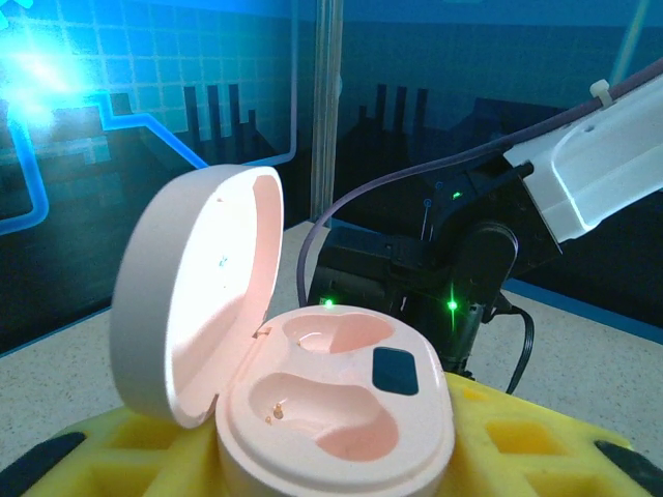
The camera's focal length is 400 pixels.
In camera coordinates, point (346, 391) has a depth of 0.07m.
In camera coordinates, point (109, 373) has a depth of 0.48m.
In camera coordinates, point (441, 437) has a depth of 0.06m.
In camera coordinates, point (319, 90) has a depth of 0.83m.
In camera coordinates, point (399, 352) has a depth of 0.08m.
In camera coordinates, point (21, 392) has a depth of 0.44m.
